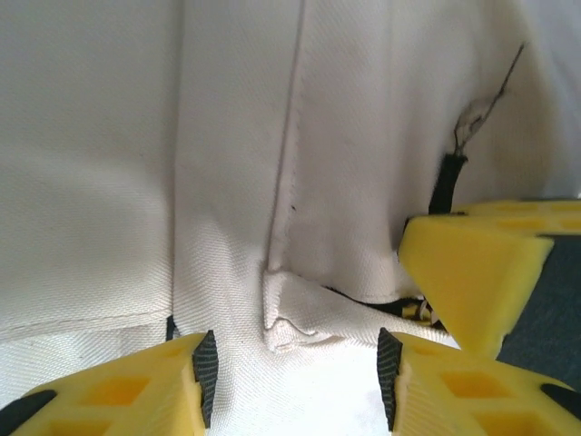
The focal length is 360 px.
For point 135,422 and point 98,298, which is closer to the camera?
point 135,422

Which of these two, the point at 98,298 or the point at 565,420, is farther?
the point at 98,298

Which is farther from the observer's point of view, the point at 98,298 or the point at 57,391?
the point at 98,298

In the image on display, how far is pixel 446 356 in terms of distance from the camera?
74mm

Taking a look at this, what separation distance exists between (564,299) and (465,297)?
0.02m

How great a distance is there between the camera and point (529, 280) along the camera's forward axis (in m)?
0.07

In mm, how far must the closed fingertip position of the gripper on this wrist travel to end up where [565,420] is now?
56

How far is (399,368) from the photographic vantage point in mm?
77

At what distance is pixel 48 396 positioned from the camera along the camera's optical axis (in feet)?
0.20

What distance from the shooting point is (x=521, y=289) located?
74 mm

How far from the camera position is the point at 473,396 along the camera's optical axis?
7.1cm

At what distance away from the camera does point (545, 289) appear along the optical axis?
73 millimetres

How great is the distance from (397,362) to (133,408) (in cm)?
5.4

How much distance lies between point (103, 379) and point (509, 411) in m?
0.07

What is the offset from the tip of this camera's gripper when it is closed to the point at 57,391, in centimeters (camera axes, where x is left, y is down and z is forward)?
(4.4, -0.3, -3.0)

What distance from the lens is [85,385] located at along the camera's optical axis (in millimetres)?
66

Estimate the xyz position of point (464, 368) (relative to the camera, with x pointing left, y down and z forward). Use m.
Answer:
(-0.035, 0.030, 0.071)

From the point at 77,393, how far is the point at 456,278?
0.09 metres

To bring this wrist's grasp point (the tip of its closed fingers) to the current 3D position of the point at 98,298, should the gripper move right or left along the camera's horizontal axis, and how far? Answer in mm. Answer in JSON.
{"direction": "left", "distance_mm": 63}

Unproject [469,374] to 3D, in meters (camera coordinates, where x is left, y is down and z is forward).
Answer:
(-0.036, 0.031, 0.071)

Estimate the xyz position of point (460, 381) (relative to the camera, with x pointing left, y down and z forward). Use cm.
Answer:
(-3.4, 3.3, 7.1)

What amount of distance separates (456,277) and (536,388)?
0.101ft

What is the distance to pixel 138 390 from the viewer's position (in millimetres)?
71
